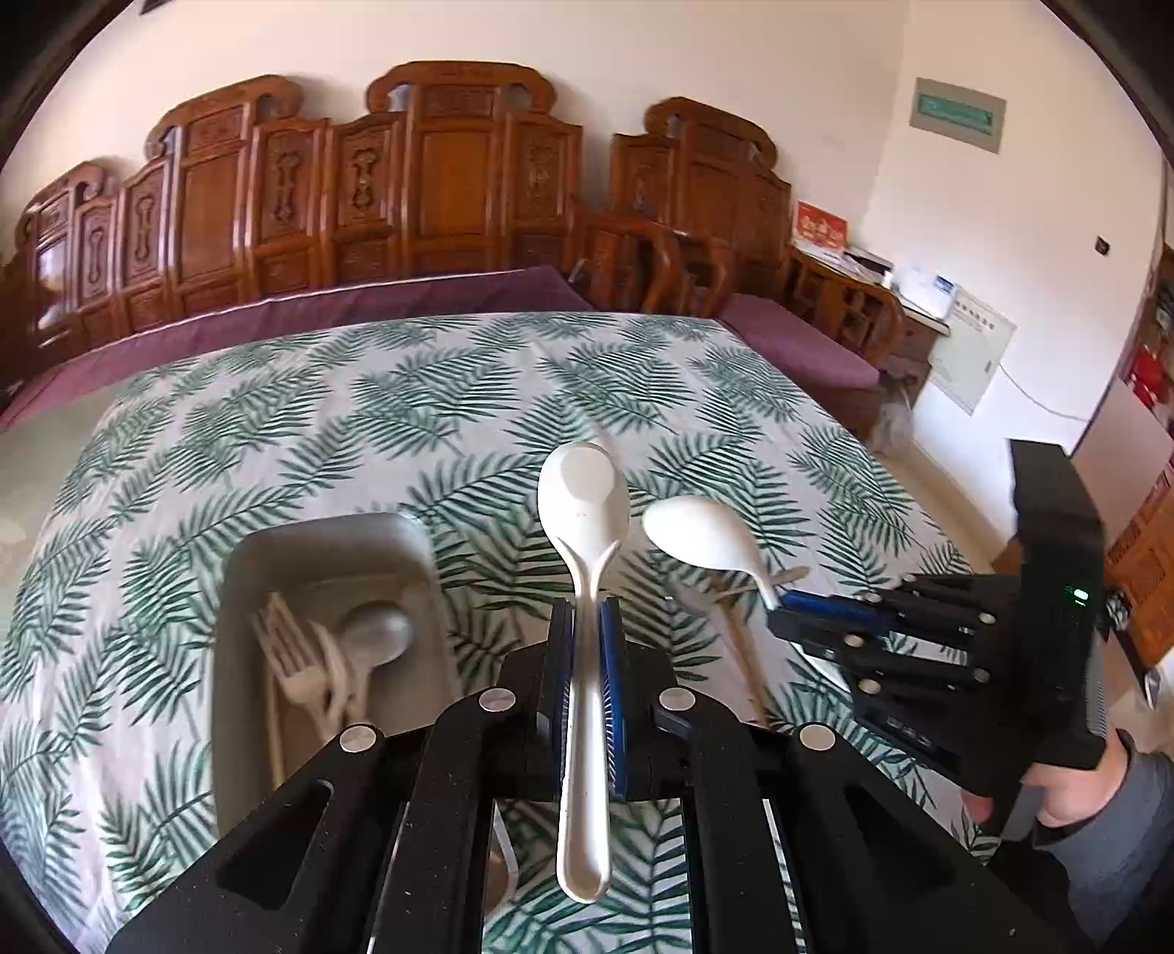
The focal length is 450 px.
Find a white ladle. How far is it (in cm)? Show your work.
Position in the image: (698, 531)
Edges: (651, 504), (766, 568)
Size in pixels = sqrt((766 - 651)**2 + (568 - 504)**2) = 132 px
True size ~ 6.7 cm
Distance = focal length * true size / size in pixels = 450 * 6.7 / 132 = 22.8 cm
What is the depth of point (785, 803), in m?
0.060
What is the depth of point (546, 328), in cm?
57.8
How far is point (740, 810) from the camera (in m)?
0.052
